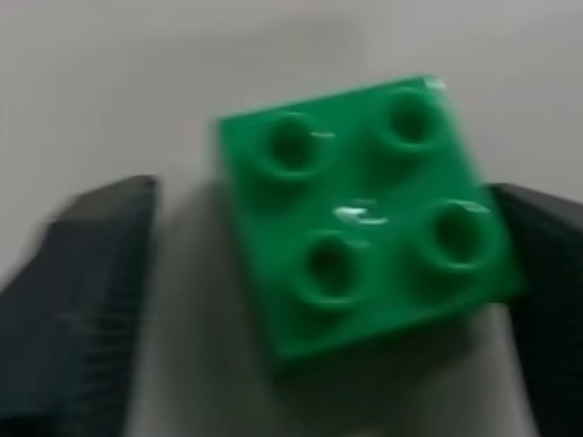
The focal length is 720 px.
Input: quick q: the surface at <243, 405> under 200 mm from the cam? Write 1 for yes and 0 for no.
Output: 1
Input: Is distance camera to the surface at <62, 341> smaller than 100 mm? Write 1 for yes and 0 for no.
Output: 1
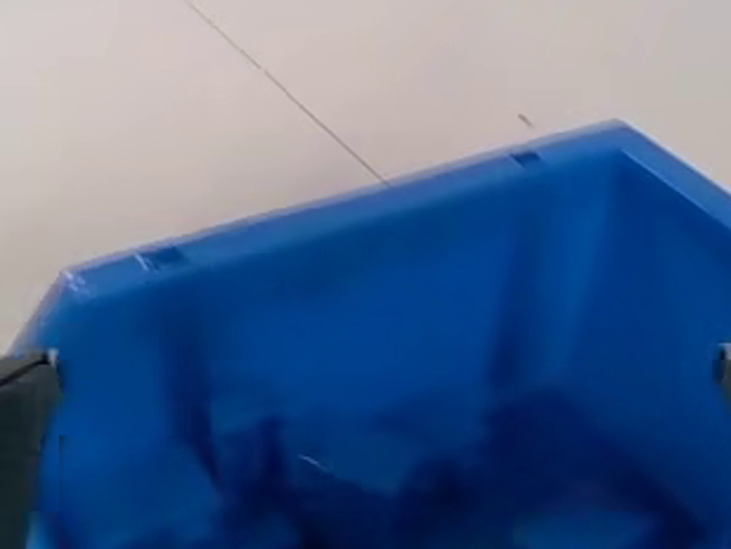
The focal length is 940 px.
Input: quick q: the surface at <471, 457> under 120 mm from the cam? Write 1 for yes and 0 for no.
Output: 0
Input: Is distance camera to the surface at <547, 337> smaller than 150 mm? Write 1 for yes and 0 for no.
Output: 0
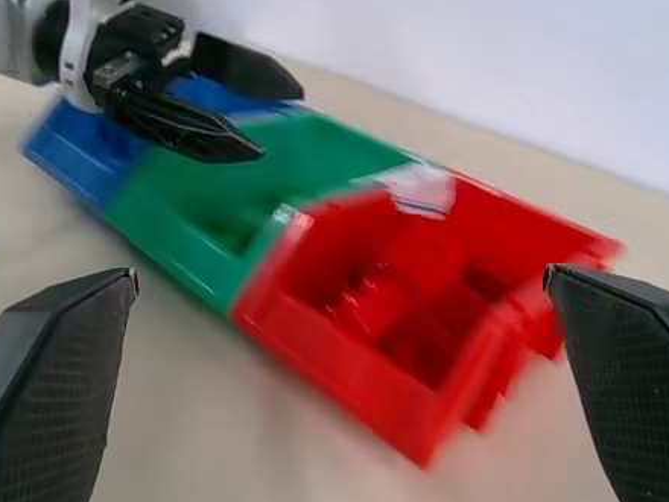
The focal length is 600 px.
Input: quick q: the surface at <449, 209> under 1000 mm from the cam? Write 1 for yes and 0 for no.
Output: 1
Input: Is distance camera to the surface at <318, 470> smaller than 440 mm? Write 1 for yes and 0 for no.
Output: 1
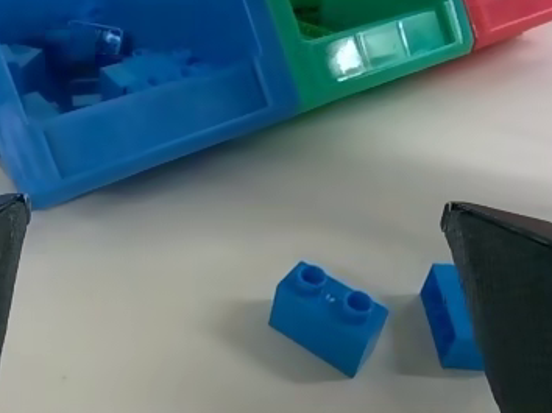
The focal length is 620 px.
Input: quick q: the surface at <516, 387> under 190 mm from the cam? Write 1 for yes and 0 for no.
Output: 1
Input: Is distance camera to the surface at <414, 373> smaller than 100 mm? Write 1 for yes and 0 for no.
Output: 0
